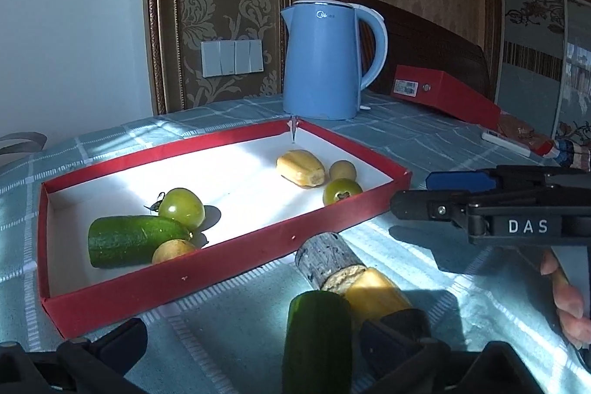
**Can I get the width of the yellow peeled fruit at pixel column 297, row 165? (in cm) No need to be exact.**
5cm

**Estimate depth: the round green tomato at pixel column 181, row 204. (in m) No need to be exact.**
0.23m

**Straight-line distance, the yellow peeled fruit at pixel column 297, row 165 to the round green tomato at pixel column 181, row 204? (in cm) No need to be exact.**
13cm

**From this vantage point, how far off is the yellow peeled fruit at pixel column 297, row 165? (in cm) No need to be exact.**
30cm

